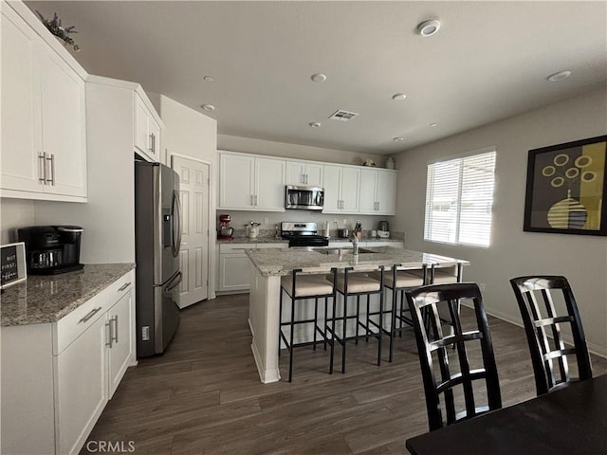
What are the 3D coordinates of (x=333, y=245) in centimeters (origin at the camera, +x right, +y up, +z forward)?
(57, -35, 488)

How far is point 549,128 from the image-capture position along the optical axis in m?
3.01

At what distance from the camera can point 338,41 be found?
1983 millimetres

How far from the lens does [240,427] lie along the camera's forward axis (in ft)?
5.33

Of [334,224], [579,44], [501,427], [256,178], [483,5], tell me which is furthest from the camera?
[334,224]

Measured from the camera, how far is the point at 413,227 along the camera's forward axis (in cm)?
508

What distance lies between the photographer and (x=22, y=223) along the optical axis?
176 cm

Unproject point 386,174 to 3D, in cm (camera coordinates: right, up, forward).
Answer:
(177, 112, 546)

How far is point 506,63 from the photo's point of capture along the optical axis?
2213mm

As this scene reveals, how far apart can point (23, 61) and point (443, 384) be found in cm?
252

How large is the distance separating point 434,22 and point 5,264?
120 inches

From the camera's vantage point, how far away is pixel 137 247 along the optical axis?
7.22 feet

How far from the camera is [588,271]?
8.86 ft

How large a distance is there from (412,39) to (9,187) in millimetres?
2684

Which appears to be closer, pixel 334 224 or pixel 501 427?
pixel 501 427

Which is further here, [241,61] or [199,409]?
[241,61]

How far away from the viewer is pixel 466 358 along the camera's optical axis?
1005 mm

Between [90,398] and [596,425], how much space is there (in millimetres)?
2215

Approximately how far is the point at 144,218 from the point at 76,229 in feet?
1.49

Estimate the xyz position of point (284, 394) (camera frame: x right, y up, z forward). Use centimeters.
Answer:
(-15, -126, 192)

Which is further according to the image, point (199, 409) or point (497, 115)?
point (497, 115)

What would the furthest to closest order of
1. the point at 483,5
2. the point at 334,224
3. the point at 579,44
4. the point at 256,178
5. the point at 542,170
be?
1. the point at 334,224
2. the point at 256,178
3. the point at 542,170
4. the point at 579,44
5. the point at 483,5

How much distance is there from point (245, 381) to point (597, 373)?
10.1 feet
